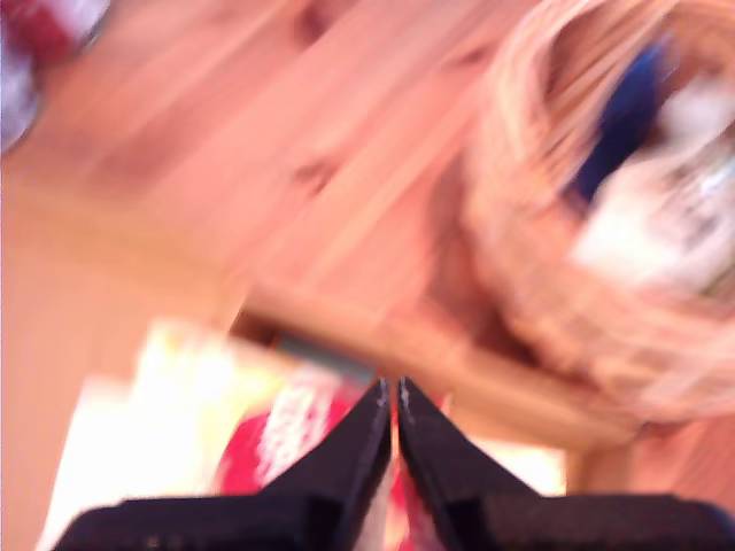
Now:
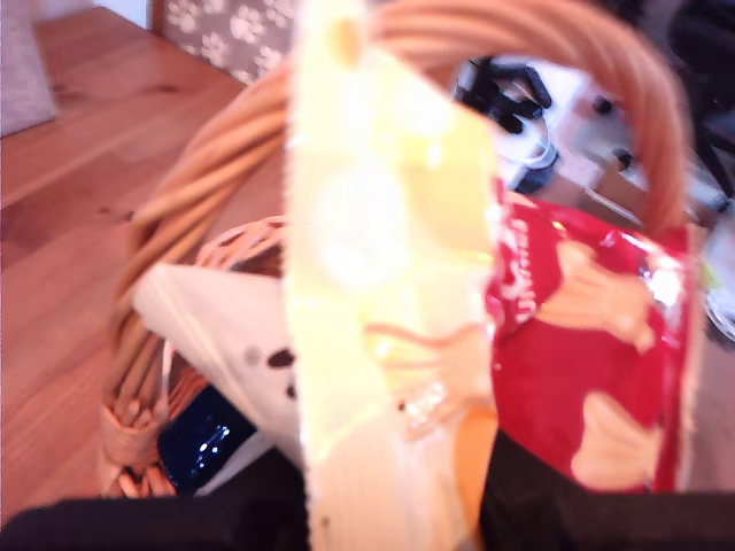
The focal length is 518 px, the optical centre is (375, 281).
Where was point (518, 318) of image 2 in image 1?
out of view
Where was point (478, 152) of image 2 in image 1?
out of view
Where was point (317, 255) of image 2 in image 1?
out of view
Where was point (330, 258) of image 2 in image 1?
out of view
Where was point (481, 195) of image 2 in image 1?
out of view
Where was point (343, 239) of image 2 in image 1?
out of view
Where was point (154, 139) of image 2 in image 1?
out of view
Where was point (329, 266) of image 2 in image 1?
out of view
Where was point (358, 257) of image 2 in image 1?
out of view
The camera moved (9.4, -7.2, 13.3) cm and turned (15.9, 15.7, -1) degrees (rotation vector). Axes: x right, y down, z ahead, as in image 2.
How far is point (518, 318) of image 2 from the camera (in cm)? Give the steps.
Match in image 1: out of view, so can't triangulate
Depth ≈ 13.6 cm
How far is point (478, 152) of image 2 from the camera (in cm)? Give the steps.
Match in image 1: out of view, so can't triangulate
Depth ≈ 10.4 cm
